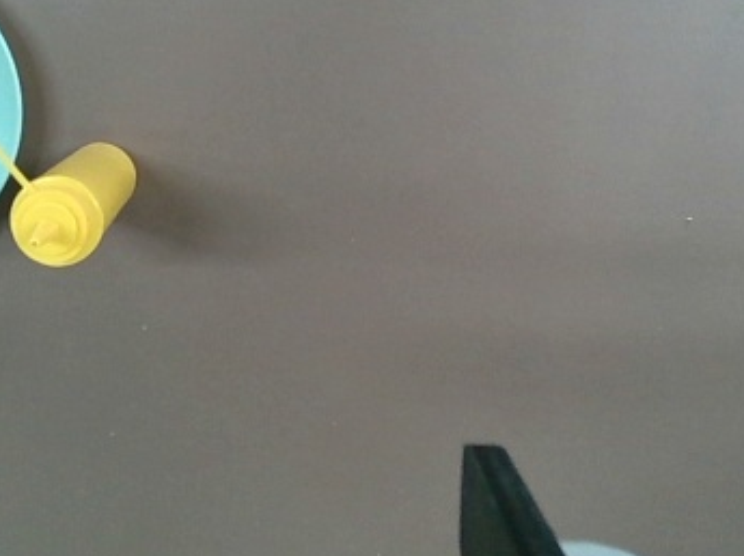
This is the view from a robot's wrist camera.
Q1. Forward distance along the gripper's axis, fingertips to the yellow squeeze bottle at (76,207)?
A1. 254 mm or so.

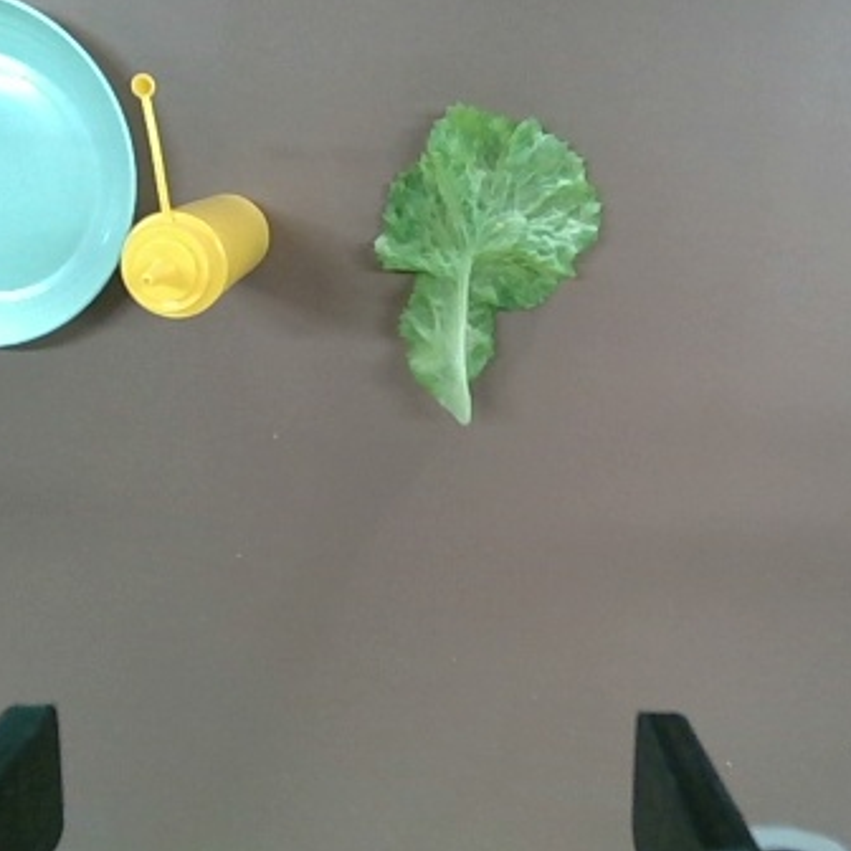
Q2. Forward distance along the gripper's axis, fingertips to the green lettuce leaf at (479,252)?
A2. 397 mm or so.

